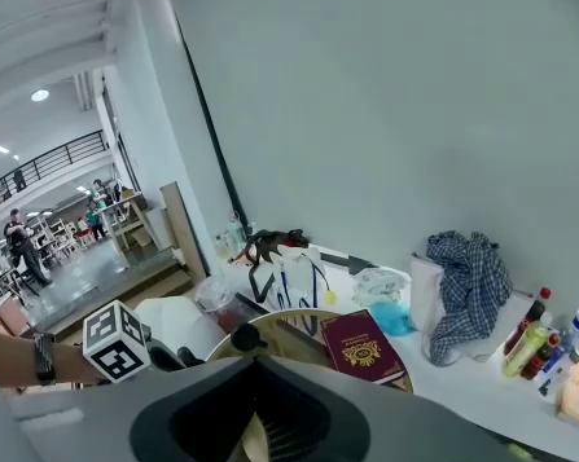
Input: I need to know which is nearer the camera, the point at (185, 193) or the dark red booklet at (362, 346). Reply in plain English.
Output: In the comparison between the point at (185, 193) and the dark red booklet at (362, 346), the closer to the camera is the dark red booklet at (362, 346).
Input: I need to know which is nearer the camera, the point at (179, 300) or the point at (352, 150). Reply in plain English.
Output: In the comparison between the point at (179, 300) and the point at (352, 150), the closer to the camera is the point at (352, 150).
Input: I need to know which is nearer the camera, the point at (88, 241) or the point at (216, 211). Reply in plain English.
Output: In the comparison between the point at (88, 241) and the point at (216, 211), the closer to the camera is the point at (216, 211).
